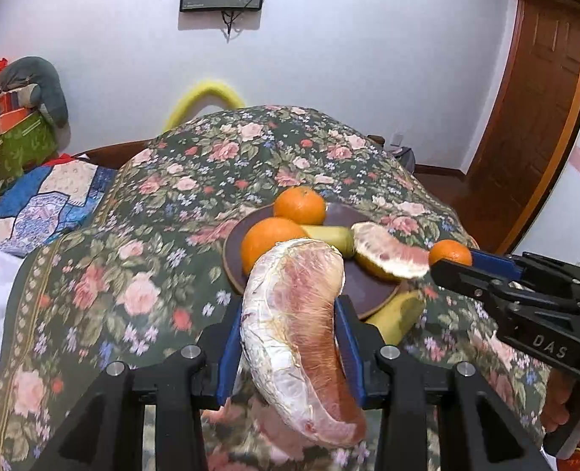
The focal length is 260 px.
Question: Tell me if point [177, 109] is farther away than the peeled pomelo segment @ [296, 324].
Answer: yes

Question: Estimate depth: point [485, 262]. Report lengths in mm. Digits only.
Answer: 149

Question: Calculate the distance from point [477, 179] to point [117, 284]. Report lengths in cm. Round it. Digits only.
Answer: 242

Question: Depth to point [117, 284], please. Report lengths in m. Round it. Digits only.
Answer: 0.21

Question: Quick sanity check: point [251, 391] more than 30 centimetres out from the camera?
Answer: no

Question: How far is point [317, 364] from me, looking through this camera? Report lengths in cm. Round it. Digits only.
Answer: 9

